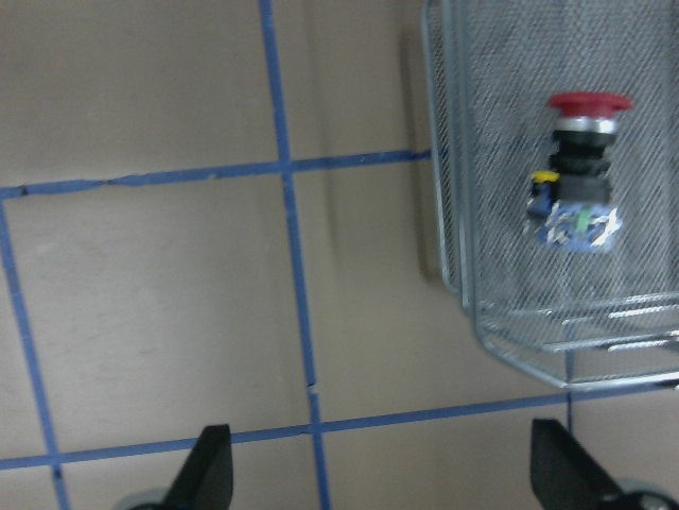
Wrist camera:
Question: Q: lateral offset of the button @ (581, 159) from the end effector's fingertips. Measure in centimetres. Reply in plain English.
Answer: Relative to the jaws, the side-to-side position of the button @ (581, 159) is 16.3 centimetres right.

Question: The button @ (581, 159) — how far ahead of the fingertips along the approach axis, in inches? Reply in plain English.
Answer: Along the gripper's pointing direction, the button @ (581, 159) lies ahead of the fingertips by 8.5 inches.

